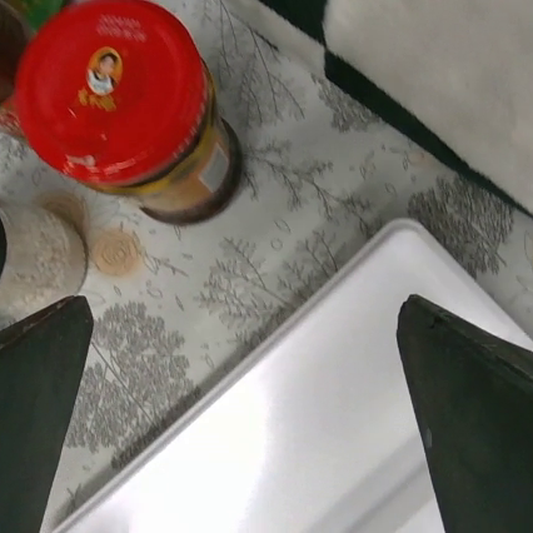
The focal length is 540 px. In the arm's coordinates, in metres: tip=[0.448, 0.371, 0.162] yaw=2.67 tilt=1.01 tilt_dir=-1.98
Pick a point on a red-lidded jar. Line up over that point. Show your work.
Red-lidded jar: pixel (126, 129)
Spot straight below the gripper: (272, 308)
Error right in the picture ≈ -0.038 m
Error up in the picture ≈ 0.057 m
Picture right, in the arm's axes = (cos(yaw), sin(yaw)) = (cos(2.67), sin(2.67)) = (-0.891, 0.454)
Picture up, in the arm's axes = (-sin(yaw), cos(yaw)) = (-0.454, -0.891)
Move = error right * picture right + error up * picture up = -0.038 * (-0.891, 0.454) + 0.057 * (-0.454, -0.891) = (0.008, -0.068) m
New position = tip + move = (0.448, 0.371) + (0.008, -0.068) = (0.456, 0.303) m
Distance to move = sqrt(0.008^2 + (-0.068)^2) = 0.068 m
Lined up already (within 0.02 m)? 0.068 >= 0.02, so no
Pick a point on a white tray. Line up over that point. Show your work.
White tray: pixel (292, 454)
Spot straight below the gripper: (272, 308)
Error right in the picture ≈ 0.010 m
Error up in the picture ≈ -0.078 m
Picture right, in the arm's axes = (cos(yaw), sin(yaw)) = (cos(2.67), sin(2.67)) = (-0.891, 0.454)
Picture up, in the arm's axes = (-sin(yaw), cos(yaw)) = (-0.454, -0.891)
Move = error right * picture right + error up * picture up = 0.010 * (-0.891, 0.454) + (-0.078) * (-0.454, -0.891) = (0.027, 0.074) m
New position = tip + move = (0.448, 0.371) + (0.027, 0.074) = (0.475, 0.445) m
Distance to move = sqrt(0.027^2 + 0.074^2) = 0.079 m
Lined up already (within 0.02 m)? 0.079 >= 0.02, so no
